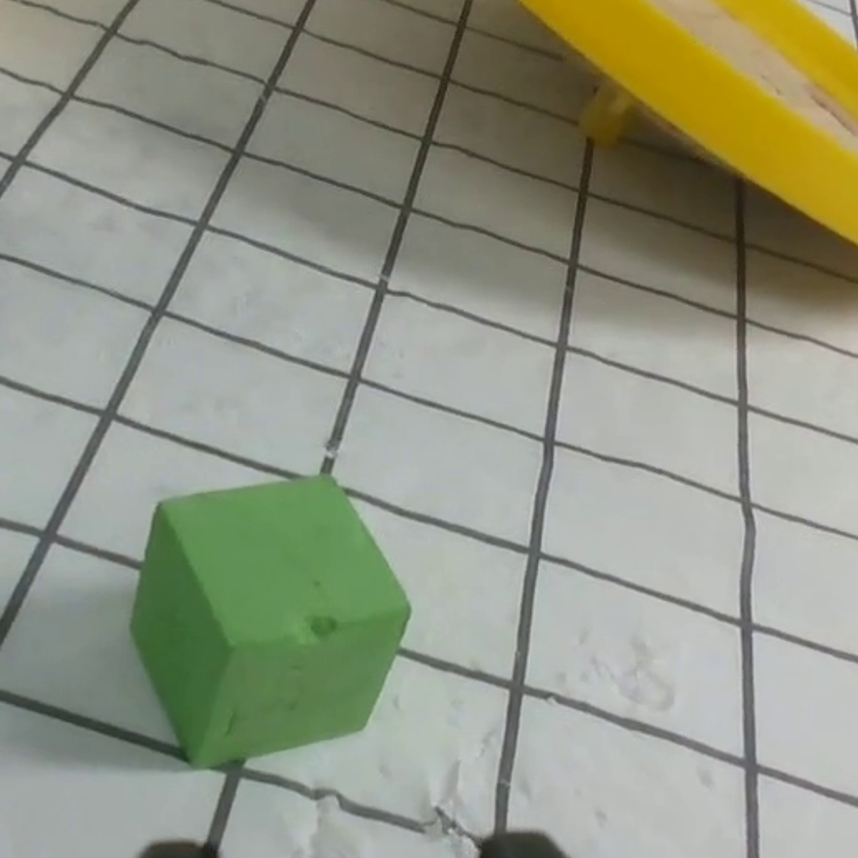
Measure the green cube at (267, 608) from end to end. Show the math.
Physical size ≈ 4.6 cm
Endpoints: (239, 490), (300, 744)
Size in the image = √((300 - 239)² + (744 - 490)²) = 261 px
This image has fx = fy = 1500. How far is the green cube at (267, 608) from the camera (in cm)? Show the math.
Depth = focal length · physical size / size in the image = 1500 · 4.6 / 261 = 26.4 cm
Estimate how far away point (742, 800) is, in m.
0.283
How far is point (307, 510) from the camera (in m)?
0.259
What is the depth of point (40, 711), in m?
0.261
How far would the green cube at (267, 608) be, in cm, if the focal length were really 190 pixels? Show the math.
Depth = focal length · physical size / size in the image = 190 · 4.6 / 261 = 3.3 cm
